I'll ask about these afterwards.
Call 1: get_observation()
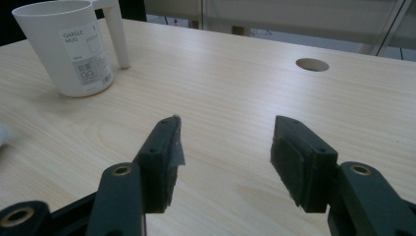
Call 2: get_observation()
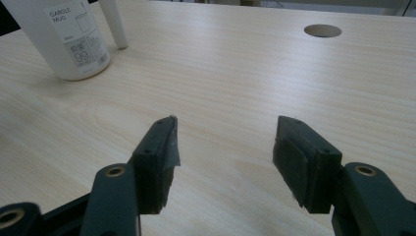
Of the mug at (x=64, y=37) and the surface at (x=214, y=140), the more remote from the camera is the mug at (x=64, y=37).
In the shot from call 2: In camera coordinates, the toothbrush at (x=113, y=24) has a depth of 0.284m.
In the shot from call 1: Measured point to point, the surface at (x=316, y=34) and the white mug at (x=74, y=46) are 1.494m apart.
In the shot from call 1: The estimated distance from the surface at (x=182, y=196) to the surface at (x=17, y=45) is 0.454m.
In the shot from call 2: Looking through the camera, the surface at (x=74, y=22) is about 0.218m away.
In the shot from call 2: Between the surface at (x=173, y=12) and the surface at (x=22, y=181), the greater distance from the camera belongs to the surface at (x=173, y=12).
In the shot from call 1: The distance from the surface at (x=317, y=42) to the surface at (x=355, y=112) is 2.139m.
